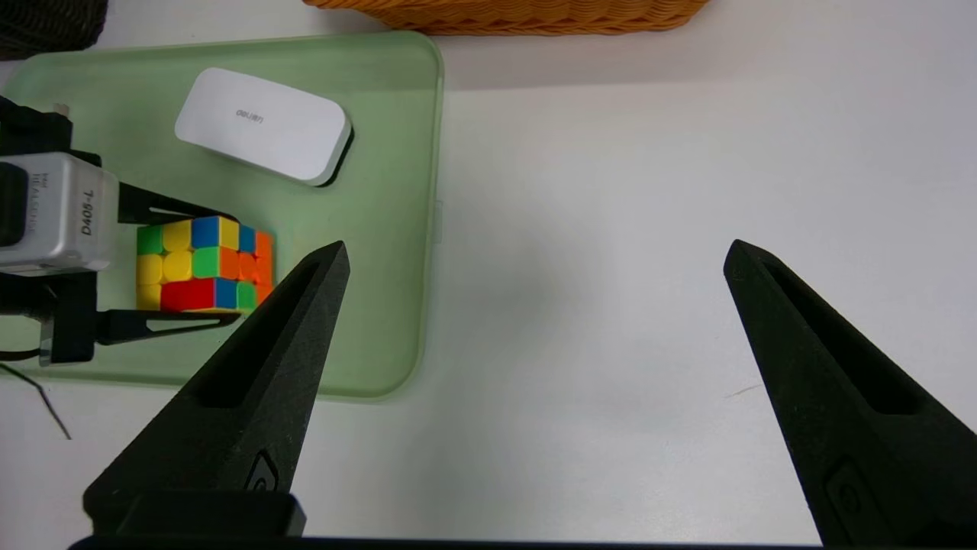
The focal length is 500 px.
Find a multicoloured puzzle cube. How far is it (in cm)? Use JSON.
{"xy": [204, 260], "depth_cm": 29.9}
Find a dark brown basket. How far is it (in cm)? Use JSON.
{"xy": [46, 25], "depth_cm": 39.0}
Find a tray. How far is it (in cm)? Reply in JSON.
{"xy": [375, 71], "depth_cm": 37.5}
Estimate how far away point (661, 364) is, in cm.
30.4
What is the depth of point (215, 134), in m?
0.350
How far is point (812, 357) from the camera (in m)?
0.080
